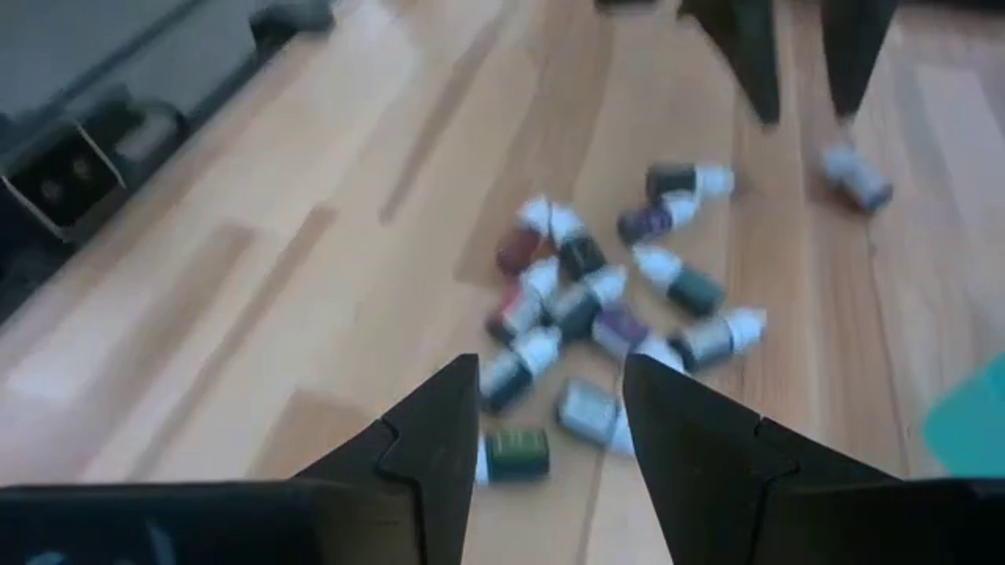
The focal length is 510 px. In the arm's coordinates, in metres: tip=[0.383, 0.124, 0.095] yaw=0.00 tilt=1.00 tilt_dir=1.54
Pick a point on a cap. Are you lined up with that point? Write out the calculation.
Cap: at (661, 266)
Going straight down, the gripper lands at: (515, 501)
Gap right in the picture ≈ 0.070 m
Gap up in the picture ≈ 0.103 m
Picture right, in the arm's axes = (cos(yaw), sin(yaw)) = (cos(0.00), sin(0.00)) = (1.000, 0.000)
Picture up, in the arm's axes = (-sin(yaw), cos(yaw)) = (0.000, 1.000)
Move = gap right × picture right + gap up × picture up = 0.070 × (1.000, 0.000) + 0.103 × (0.000, 1.000) = (0.070, 0.103) m
New position = tip + move = (0.383, 0.124) + (0.070, 0.103) = (0.453, 0.227) m
Distance to move = √(0.070² + 0.103²) = 0.125 m
Lined up (within 0.02 m)? 0.125 ≥ 0.02, so no
